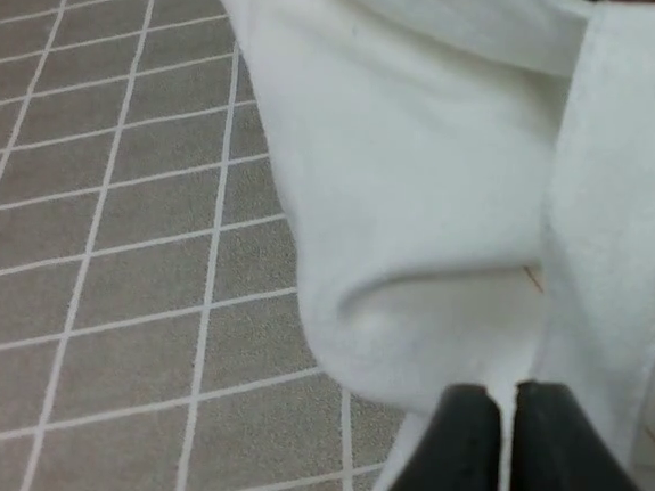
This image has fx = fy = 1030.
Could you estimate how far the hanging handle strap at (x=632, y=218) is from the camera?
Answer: Roughly 0.117 m.
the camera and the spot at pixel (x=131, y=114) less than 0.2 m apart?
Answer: No.
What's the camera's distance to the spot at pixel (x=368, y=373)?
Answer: Roughly 0.171 m.
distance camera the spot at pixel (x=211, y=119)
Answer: Roughly 0.442 m.
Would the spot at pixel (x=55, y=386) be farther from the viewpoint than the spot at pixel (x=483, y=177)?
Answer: Yes.
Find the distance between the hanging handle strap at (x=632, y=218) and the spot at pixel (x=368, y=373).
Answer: Roughly 0.065 m.
